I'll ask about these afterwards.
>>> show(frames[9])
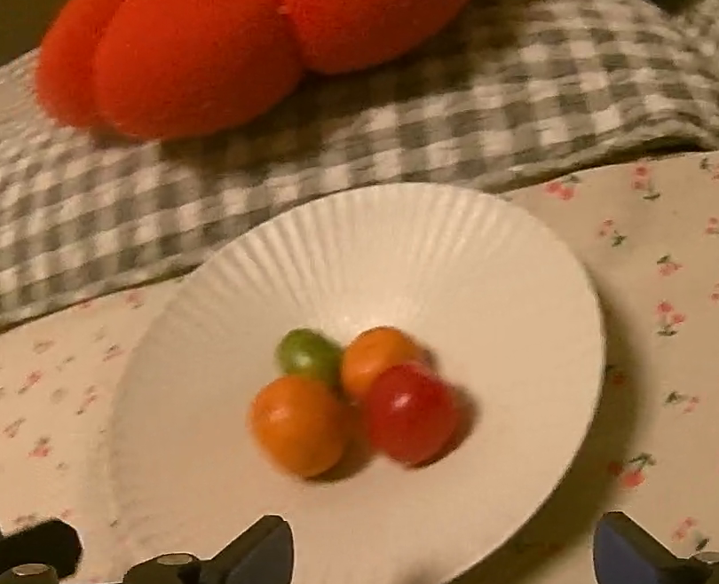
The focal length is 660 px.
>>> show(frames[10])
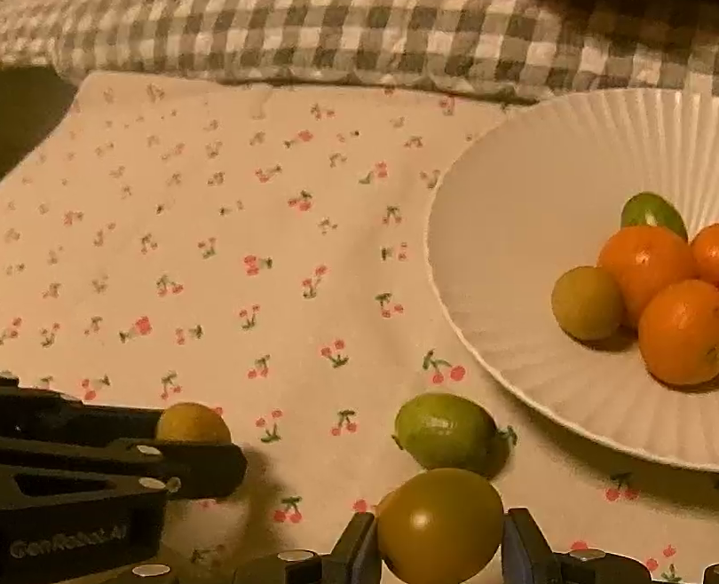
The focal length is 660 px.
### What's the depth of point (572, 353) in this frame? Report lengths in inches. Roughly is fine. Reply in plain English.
Depth: 9in.

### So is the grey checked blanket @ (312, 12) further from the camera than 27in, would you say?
nope

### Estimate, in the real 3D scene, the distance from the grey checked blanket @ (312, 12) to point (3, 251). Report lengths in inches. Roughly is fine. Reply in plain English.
I get 10in.

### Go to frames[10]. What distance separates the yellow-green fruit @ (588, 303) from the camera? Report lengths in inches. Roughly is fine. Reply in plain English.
About 9in.

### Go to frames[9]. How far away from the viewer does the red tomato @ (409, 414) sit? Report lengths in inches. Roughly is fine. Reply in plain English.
Looks like 9in.

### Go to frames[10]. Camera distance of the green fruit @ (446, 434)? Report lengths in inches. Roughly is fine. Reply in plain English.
The camera is 9in from the green fruit @ (446, 434).

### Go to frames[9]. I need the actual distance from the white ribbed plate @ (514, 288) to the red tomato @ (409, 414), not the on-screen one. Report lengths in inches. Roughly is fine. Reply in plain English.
About 3in apart.

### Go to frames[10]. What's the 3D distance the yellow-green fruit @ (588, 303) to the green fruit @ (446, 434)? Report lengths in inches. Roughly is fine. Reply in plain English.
About 3in.

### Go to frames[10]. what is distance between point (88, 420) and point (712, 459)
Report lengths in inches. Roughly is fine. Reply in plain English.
8in or so.

